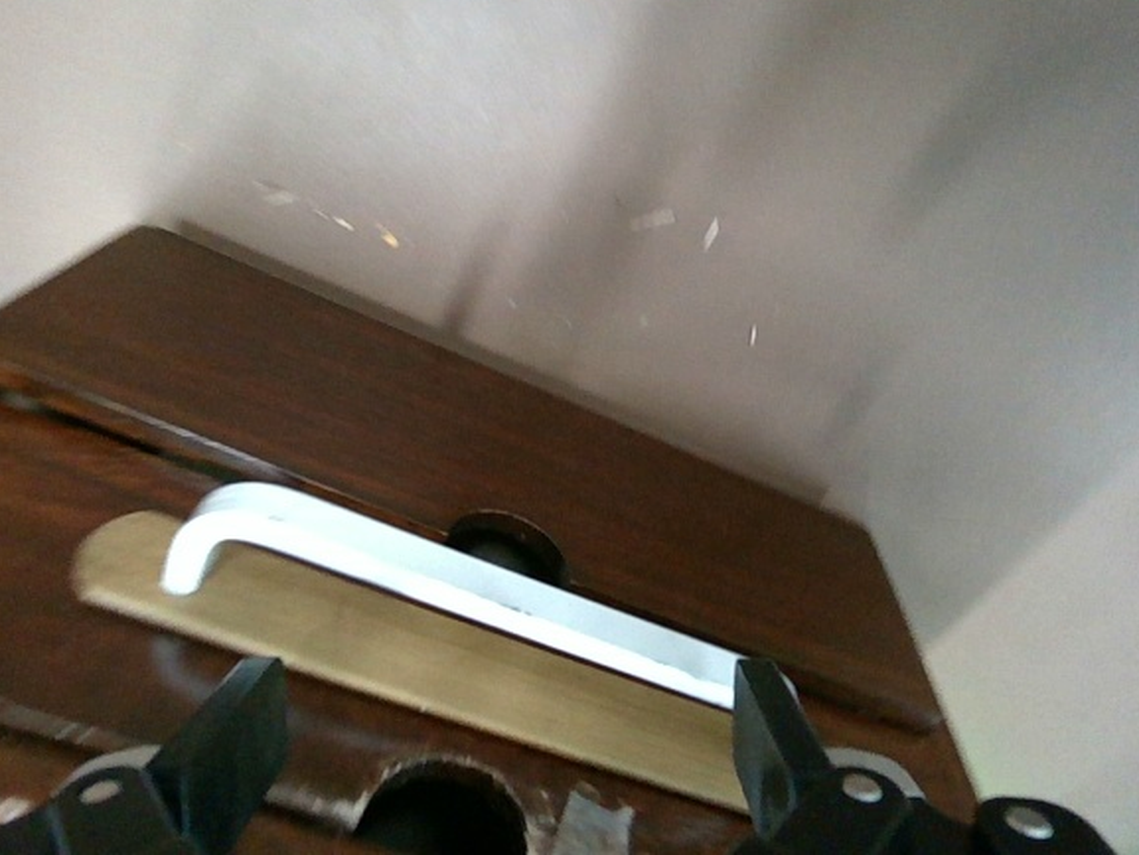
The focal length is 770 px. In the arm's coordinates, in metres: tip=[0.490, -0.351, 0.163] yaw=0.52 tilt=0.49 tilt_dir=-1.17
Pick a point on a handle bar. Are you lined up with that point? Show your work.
Handle bar: pixel (455, 569)
Going straight down, the gripper lands at: (518, 614)
Offset right in the picture: about -0.015 m
Offset up in the picture: about 0.008 m
Picture right, in the arm's axes = (cos(yaw), sin(yaw)) = (cos(0.52), sin(0.52)) = (0.868, 0.497)
Picture up, in the arm's axes = (-sin(yaw), cos(yaw)) = (-0.497, 0.868)
Move = offset right * picture right + offset up * picture up = -0.015 * (0.868, 0.497) + 0.008 * (-0.497, 0.868) = (-0.017, -0.001) m
Target = tip + move = (0.490, -0.351) + (-0.017, -0.001) = (0.473, -0.352) m
Distance to move = sqrt((-0.017)^2 + (-0.001)^2) = 0.017 m
Lined up (within 0.02 m)? 0.017 < 0.02, so yes
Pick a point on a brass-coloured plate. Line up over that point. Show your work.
Brass-coloured plate: pixel (374, 638)
Going straight down, the gripper lands at: (518, 614)
Offset right in the picture: about -0.037 m
Offset up in the picture: about -0.014 m
Picture right, in the arm's axes = (cos(yaw), sin(yaw)) = (cos(0.52), sin(0.52)) = (0.868, 0.497)
Picture up, in the arm's axes = (-sin(yaw), cos(yaw)) = (-0.497, 0.868)
Move = offset right * picture right + offset up * picture up = -0.037 * (0.868, 0.497) + (-0.014) * (-0.497, 0.868) = (-0.025, -0.031) m
Target = tip + move = (0.490, -0.351) + (-0.025, -0.031) = (0.465, -0.382) m
Distance to move = sqrt((-0.025)^2 + (-0.031)^2) = 0.040 m
Lined up to begin with (within 0.02 m)? 0.040 >= 0.02, so no
